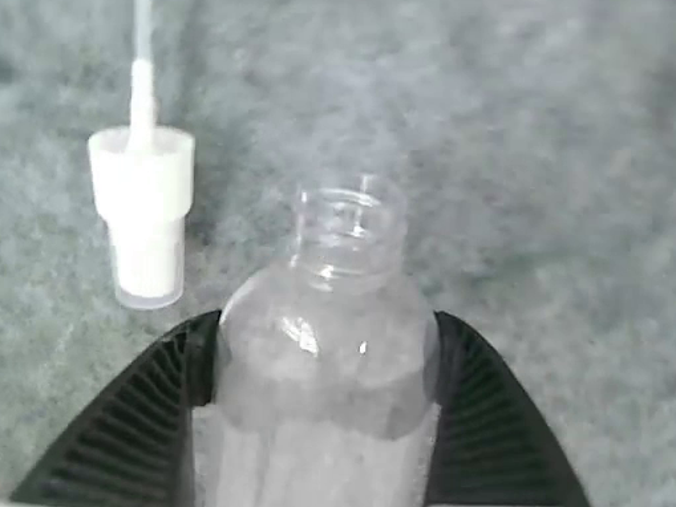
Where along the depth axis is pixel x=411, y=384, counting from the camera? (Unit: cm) approx. 13.2 cm
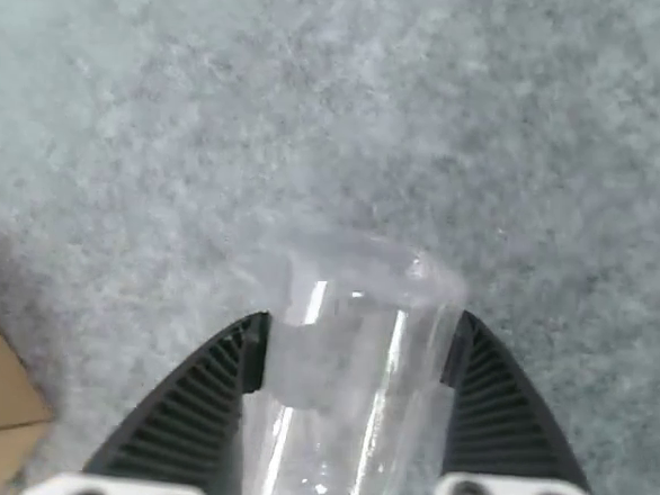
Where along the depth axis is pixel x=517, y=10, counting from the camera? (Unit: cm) approx. 15.9 cm
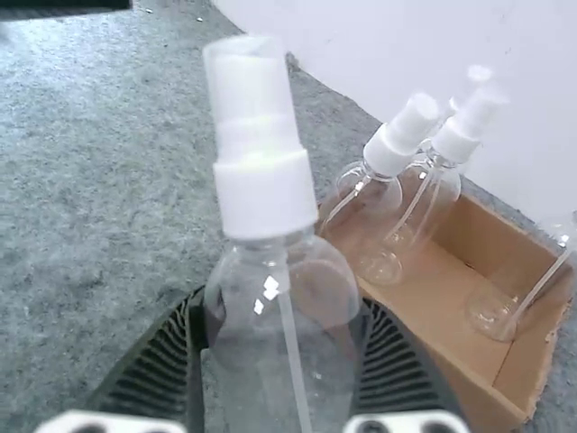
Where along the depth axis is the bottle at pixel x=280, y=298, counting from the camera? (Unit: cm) approx. 11.0 cm
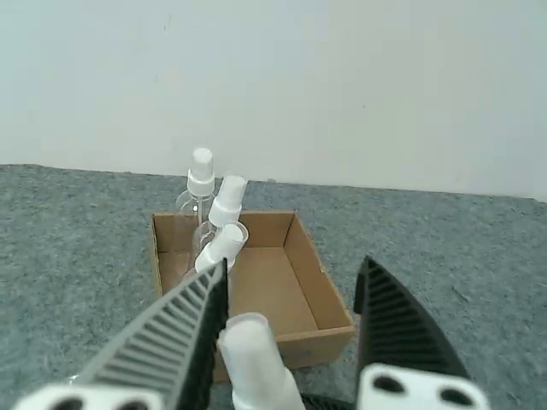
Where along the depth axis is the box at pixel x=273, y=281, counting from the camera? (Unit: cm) approx. 43.5 cm
